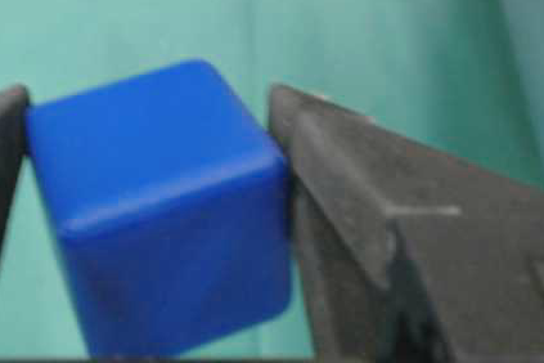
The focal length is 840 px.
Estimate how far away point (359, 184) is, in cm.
10.2
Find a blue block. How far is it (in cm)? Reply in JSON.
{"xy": [163, 179], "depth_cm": 11.5}
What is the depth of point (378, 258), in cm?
9.7
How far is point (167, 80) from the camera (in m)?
0.135
